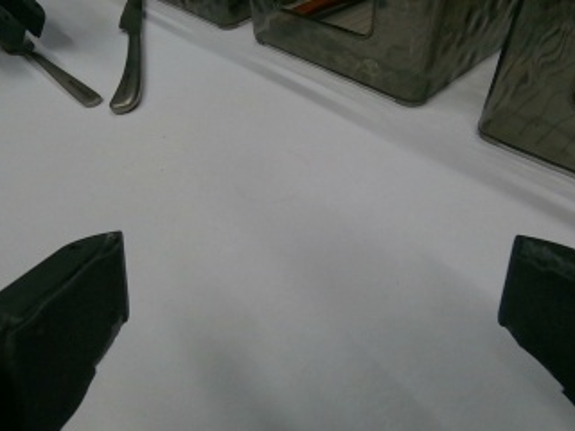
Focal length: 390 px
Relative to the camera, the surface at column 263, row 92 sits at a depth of 9.9 inches.
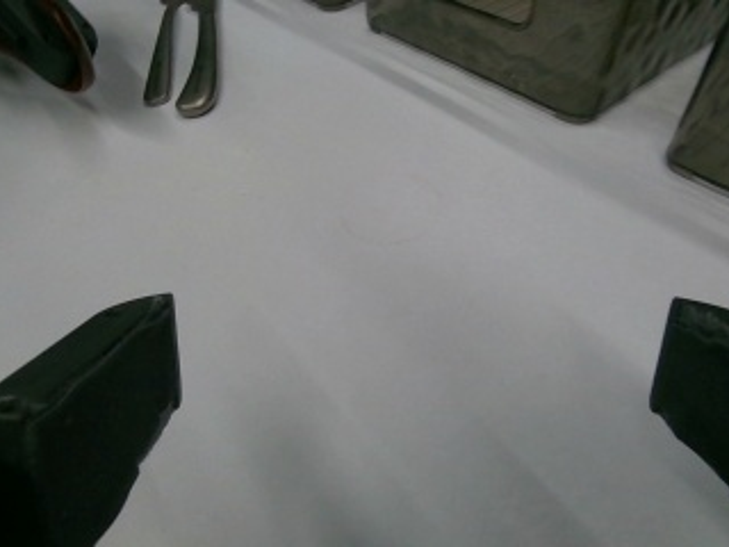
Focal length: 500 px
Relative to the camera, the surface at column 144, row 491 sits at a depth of 4.9 inches.
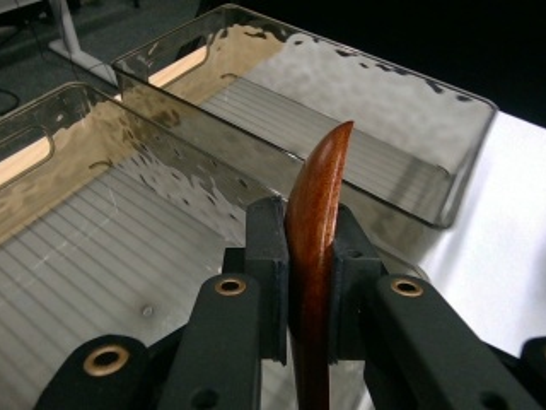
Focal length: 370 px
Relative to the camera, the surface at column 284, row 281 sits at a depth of 3.1 inches.
